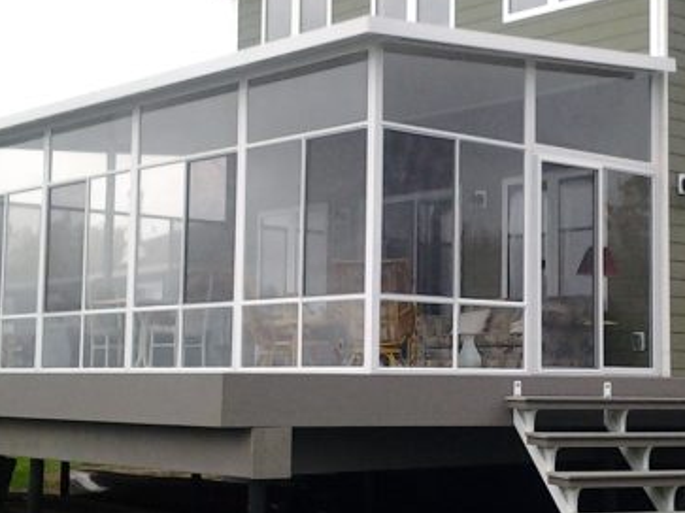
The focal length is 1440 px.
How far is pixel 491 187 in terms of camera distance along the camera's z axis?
9.05 metres

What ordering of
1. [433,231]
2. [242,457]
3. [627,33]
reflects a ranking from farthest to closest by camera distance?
[627,33], [433,231], [242,457]

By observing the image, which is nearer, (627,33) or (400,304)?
(400,304)

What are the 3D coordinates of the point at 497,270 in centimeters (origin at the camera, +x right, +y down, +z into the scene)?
(97, 9, 904)

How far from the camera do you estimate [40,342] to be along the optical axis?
11.5m

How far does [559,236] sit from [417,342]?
135 centimetres

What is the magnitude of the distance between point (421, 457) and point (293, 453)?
2.86ft

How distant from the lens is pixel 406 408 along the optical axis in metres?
7.70

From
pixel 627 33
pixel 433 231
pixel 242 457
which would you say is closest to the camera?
pixel 242 457

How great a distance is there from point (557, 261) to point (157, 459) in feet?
9.64

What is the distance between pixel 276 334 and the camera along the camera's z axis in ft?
30.1

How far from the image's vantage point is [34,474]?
9795mm

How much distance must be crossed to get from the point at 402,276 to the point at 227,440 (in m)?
1.71

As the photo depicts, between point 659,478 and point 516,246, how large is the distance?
2347mm

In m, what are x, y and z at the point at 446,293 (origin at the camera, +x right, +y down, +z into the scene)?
(0.64, 0.23, 8.82)

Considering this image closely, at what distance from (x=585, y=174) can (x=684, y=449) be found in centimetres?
197

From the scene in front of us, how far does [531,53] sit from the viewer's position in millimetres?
9032

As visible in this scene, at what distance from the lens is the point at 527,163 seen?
9.15m

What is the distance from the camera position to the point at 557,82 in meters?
9.41

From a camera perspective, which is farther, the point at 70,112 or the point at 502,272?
the point at 70,112

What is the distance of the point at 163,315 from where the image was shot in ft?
33.4

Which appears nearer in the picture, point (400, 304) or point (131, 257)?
point (400, 304)

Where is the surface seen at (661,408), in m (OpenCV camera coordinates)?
(1.81, 0.87, 8.10)
